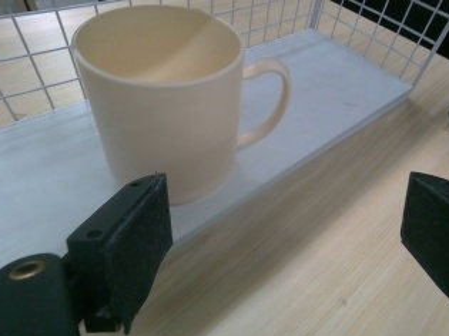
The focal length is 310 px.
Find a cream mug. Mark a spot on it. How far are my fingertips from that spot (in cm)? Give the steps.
Where the fingertips would meet: pixel (283, 191), depth ≈ 11.4 cm
Cream mug: pixel (158, 53), depth ≈ 19.4 cm
Ahead = object depth − fingertip depth = 19.4 − 11.4 = 8.0 cm
Right of the fingertips ≈ -7.1 cm
Down from the fingertips ≈ -8.1 cm
Distance = √(ahead² + right² + down²) = √(8.0² + (-7.1)² + (-8.1)²) = 13.4 cm
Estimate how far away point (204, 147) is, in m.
0.168
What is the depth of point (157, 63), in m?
0.197
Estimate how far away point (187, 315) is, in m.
0.171
